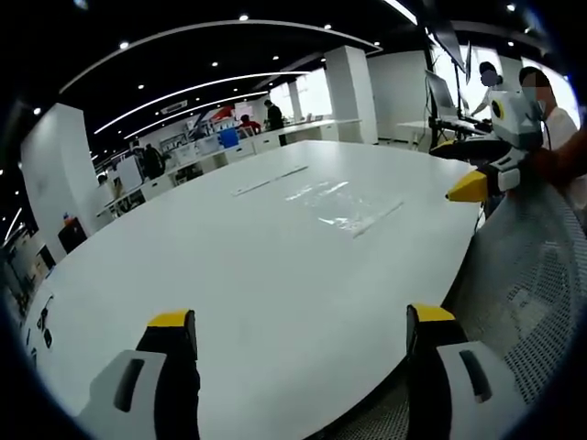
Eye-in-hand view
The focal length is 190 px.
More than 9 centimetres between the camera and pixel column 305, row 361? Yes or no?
Yes.
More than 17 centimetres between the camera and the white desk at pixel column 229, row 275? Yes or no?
Yes.
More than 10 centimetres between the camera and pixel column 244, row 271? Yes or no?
Yes.
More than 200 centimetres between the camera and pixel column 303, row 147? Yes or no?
No.
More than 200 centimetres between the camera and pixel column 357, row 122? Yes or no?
Yes.
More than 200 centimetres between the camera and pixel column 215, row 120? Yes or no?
Yes.
